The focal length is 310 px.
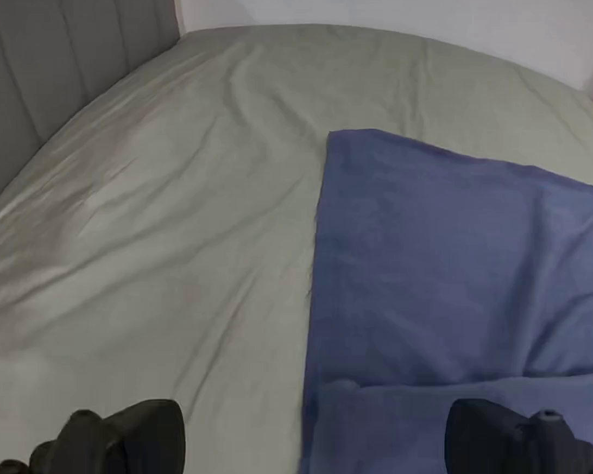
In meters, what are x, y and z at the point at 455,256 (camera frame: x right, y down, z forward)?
(0.126, 0.013, 0.223)

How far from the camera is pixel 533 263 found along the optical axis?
21.8 cm

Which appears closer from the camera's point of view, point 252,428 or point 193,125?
point 252,428

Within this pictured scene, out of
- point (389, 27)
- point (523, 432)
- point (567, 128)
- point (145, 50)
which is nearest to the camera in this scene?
point (523, 432)

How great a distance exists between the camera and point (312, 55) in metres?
0.544

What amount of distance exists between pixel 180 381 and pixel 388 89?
466 millimetres

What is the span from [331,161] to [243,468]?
0.266m

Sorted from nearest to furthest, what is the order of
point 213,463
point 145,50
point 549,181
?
point 213,463 < point 549,181 < point 145,50

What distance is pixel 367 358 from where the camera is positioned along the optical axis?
172mm

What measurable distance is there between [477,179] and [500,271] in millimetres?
122

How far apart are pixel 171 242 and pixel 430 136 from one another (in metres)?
0.310

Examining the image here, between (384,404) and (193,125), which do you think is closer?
(384,404)

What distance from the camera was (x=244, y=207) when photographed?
0.260 metres

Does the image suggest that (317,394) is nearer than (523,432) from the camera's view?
No

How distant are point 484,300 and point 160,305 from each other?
23.4 cm

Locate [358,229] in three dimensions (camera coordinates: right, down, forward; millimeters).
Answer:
(49, -6, 240)

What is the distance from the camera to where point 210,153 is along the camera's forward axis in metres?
0.316

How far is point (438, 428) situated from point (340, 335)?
83mm

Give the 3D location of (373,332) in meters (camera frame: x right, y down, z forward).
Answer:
(0.048, 0.060, 0.183)

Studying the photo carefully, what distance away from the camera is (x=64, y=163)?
0.337m

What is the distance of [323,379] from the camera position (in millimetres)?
165

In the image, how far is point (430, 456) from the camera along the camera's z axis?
5.08 inches

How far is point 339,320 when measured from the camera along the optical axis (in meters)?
0.190
